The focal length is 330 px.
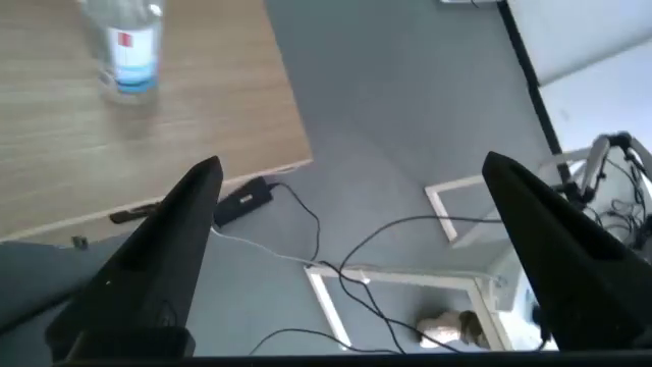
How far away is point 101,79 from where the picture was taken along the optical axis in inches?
11.91

